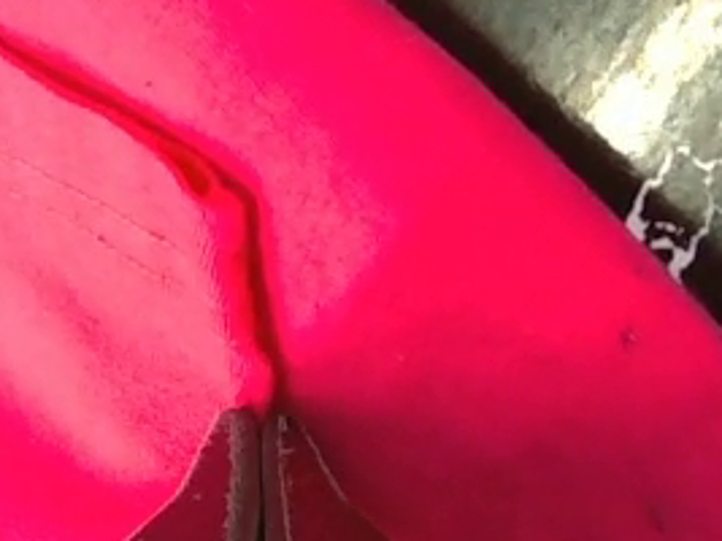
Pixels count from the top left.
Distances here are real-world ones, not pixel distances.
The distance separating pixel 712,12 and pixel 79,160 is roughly 8.5 centimetres.
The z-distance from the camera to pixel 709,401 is 11.4 centimetres.
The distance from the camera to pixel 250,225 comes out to 13.6 centimetres.
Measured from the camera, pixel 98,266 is 15.3 centimetres away.
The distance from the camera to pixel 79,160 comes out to 14.9 centimetres.
